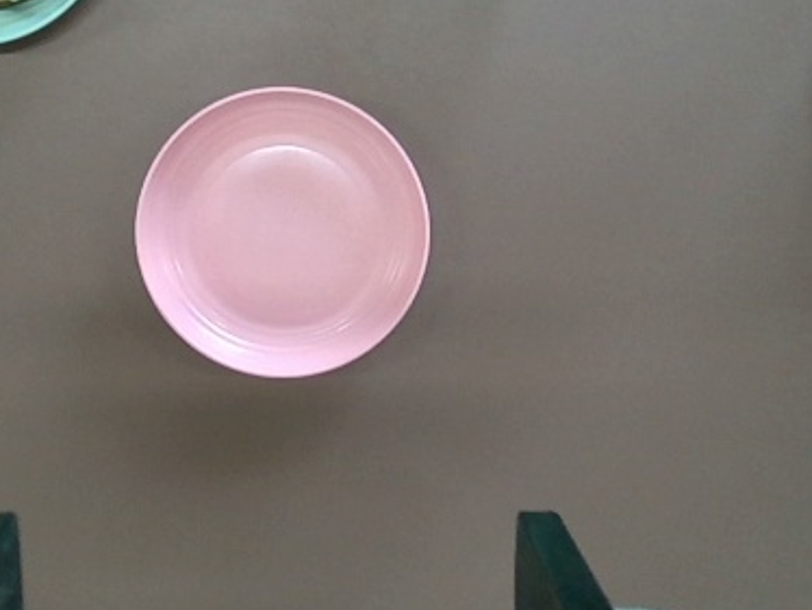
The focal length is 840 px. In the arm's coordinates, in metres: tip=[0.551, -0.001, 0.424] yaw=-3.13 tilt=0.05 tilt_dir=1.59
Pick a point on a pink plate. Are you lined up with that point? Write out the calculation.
Pink plate: at (285, 233)
Spot straight below the gripper: (309, 218)
Error right in the picture ≈ -0.017 m
Error up in the picture ≈ -0.011 m
Picture right, in the arm's axes = (cos(yaw), sin(yaw)) = (cos(-3.13), sin(-3.13)) = (-1.000, -0.012)
Picture up, in the arm's axes = (-sin(yaw), cos(yaw)) = (0.012, -1.000)
Move = error right × picture right + error up × picture up = -0.017 × (-1.000, -0.012) + (-0.011) × (0.012, -1.000) = (0.017, 0.011) m
Target = tip + move = (0.551, -0.001) + (0.017, 0.011) = (0.568, 0.010) m
Length of the move = √(0.017² + 0.011²) = 0.02025 m
Lined up (within 0.02 m)? 0.02025 ≥ 0.02, so no
